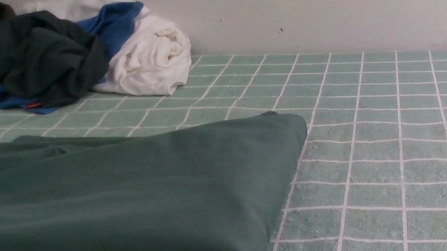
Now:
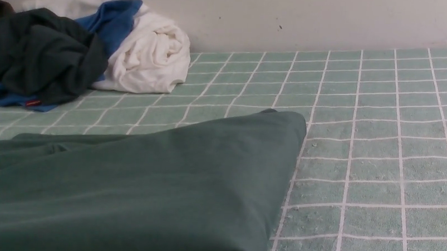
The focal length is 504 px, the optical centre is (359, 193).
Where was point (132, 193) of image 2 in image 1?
[132, 196]
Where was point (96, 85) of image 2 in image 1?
[97, 87]
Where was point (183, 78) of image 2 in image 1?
[184, 81]
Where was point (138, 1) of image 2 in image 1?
[139, 4]
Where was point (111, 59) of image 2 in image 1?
[111, 62]
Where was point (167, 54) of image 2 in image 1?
[168, 56]
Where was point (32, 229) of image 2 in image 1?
[32, 231]
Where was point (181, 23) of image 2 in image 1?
[182, 25]
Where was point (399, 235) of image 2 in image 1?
[400, 238]
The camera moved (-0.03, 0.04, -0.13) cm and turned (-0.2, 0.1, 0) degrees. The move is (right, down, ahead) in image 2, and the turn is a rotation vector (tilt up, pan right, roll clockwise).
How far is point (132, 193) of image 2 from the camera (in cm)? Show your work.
Match in image 1: (132, 196)
Lens distortion: small
Corrected for the turn = (132, 196) rotated by (0.2, -0.1, 0) degrees = (131, 194)
Parallax in x = 131 - 132 = -1 px, too small to triangulate
Depth by eye ≈ 36.5 cm
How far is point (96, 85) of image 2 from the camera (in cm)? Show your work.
Match in image 1: (97, 87)
Lens distortion: small
Corrected for the turn = (97, 87) rotated by (0.2, -0.1, 0) degrees = (96, 85)
Parallax in x = 96 - 96 = 0 px, too small to triangulate
Depth by eye ≈ 67.0 cm
